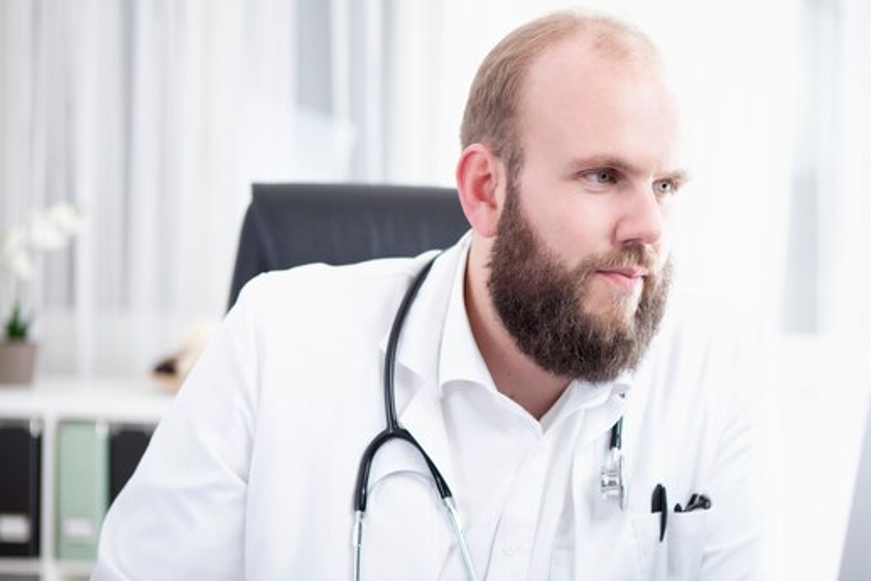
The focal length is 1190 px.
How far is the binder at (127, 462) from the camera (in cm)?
234.2
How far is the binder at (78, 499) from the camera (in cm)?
235.5
